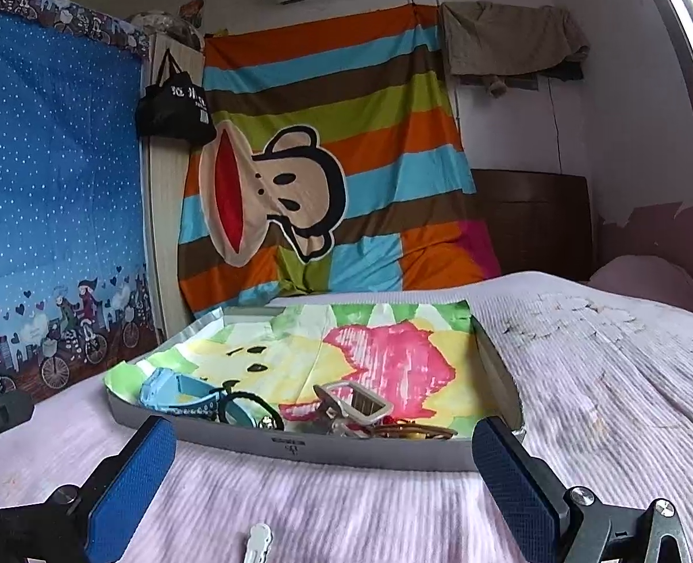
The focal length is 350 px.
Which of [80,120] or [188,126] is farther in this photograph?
[188,126]

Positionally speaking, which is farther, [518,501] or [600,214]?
[600,214]

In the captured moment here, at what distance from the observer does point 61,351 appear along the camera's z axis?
723mm

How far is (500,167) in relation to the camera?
152.9cm

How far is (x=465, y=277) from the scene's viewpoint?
1.217 m

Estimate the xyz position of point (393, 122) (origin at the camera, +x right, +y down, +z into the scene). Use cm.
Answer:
(22.5, -74.3, 151.6)

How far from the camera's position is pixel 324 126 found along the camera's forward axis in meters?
1.570

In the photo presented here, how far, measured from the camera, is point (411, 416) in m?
0.275

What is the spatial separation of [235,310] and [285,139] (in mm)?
1312

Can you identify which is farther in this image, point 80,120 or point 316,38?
point 316,38

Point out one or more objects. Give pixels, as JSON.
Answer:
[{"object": "dark hair tie", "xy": [252, 411]}]

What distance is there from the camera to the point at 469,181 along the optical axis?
149.9 centimetres

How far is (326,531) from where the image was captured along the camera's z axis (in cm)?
16.0

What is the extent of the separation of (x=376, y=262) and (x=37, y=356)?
116.0 cm

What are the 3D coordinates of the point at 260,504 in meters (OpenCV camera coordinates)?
(-0.052, 0.136, 0.181)

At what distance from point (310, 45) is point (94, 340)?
1.654 meters

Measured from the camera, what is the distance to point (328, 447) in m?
0.212

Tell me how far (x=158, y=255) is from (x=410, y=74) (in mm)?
1425
